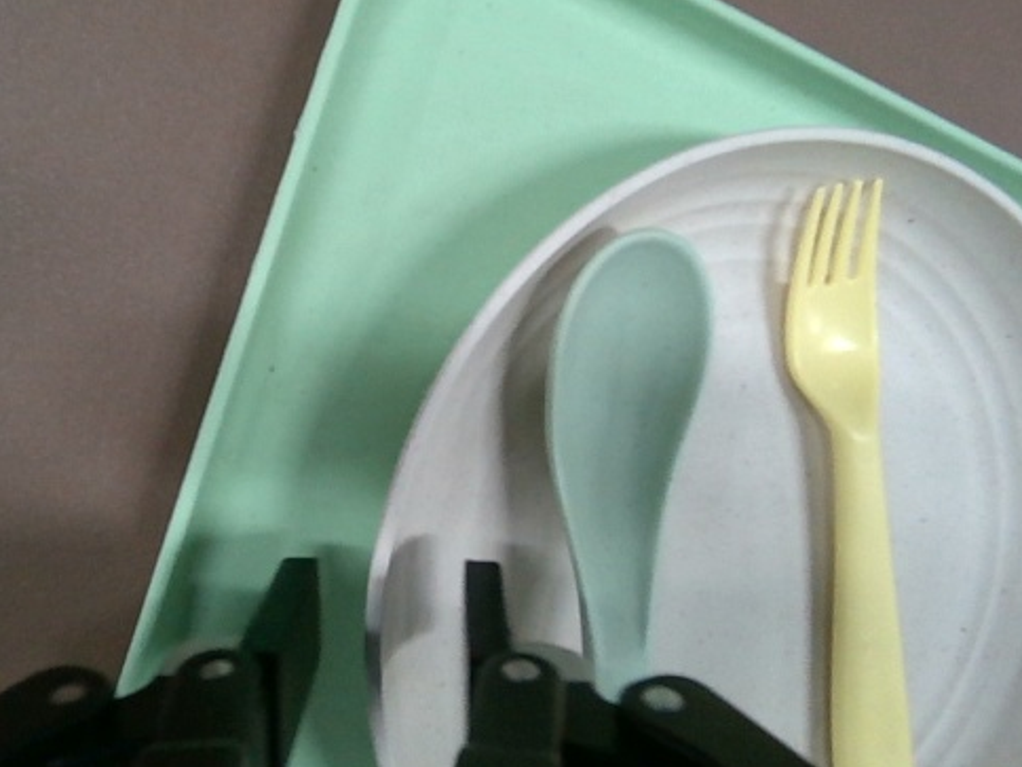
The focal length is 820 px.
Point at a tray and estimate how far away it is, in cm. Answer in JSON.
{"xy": [512, 66], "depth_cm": 17.4}
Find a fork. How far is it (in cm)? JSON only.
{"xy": [830, 290], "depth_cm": 19.0}
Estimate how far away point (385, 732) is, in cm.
14.6
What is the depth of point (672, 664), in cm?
18.7
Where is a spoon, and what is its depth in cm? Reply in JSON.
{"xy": [634, 326], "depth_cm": 16.9}
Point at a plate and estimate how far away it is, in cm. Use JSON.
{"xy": [995, 375], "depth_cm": 20.8}
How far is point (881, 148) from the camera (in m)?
0.174
